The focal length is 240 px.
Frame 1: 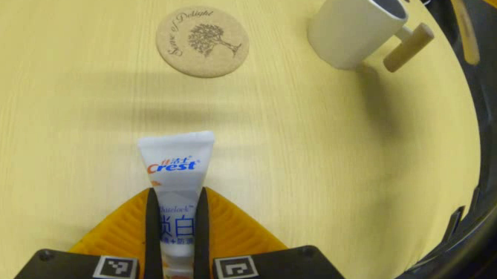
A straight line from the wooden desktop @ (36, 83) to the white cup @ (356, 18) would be 33.0 cm long.
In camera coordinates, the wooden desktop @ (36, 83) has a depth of 15.7 cm.
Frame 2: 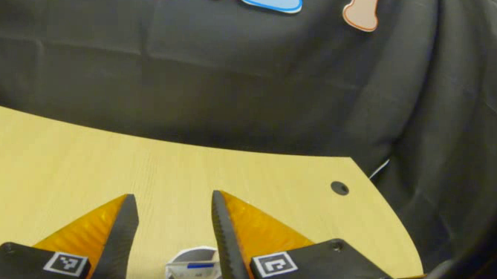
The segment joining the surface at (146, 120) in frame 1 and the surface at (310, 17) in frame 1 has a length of 26.0 cm.
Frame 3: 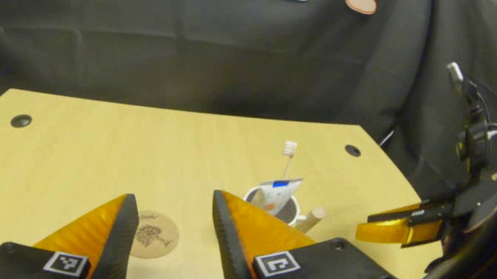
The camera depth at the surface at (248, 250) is 9.7 cm.
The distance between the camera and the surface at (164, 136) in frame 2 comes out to 69.9 cm.
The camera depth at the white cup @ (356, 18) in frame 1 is 19.2 cm.
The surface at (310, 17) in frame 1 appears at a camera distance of 27.9 cm.
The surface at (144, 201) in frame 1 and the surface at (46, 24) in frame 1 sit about 25.3 cm from each other.
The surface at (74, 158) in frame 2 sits 40.0 cm from the camera.
